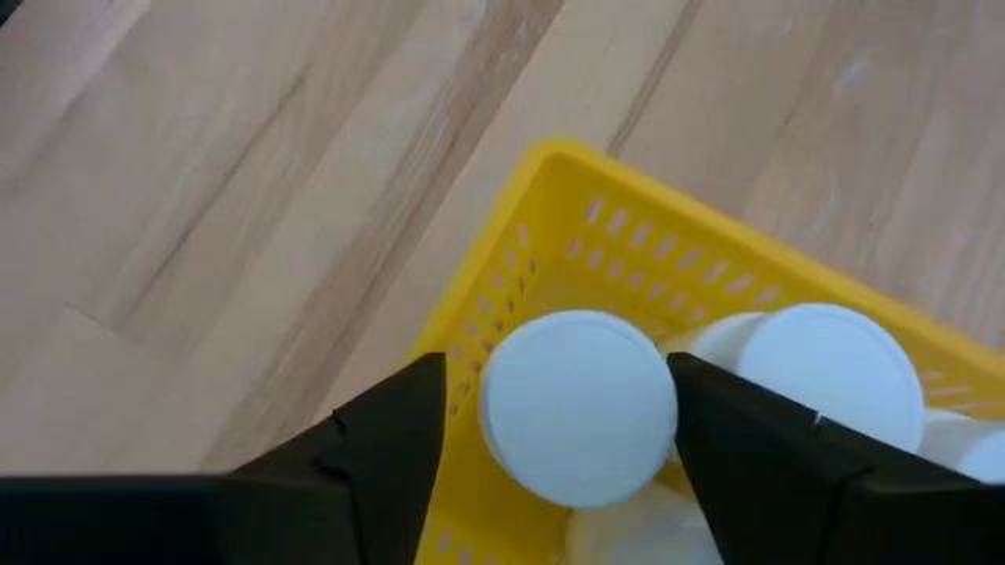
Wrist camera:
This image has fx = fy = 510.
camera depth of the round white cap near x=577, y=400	9.4 cm
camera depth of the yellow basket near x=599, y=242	15.0 cm
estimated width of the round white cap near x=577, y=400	3.6 cm
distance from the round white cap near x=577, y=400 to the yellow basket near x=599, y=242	6.8 cm
